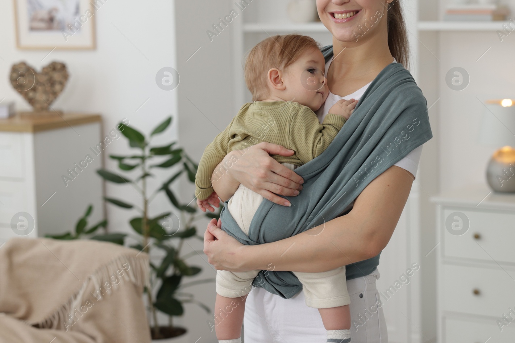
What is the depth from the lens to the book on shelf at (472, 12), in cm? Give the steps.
Opposite edges: (445, 12), (509, 13)
Physical span parallel to the image plane ~ 28.7 cm
Span in the image = sqrt((509 - 445)**2 + (13 - 12)**2) = 64 px
Focal length ~ 670 px
Depth = focal length * physical span / span in the image = 670 * 28.7 / 64 = 300.5 cm
